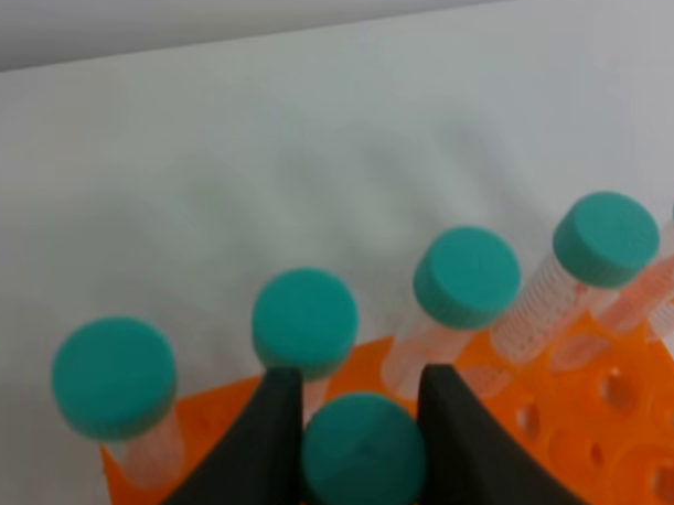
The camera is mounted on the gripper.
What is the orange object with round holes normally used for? It is normally used for holding tubes upright.
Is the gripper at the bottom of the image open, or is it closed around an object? Closed around an object
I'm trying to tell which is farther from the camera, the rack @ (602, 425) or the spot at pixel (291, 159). the spot at pixel (291, 159)
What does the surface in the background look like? It is a plain, pale grey or whitish surface.
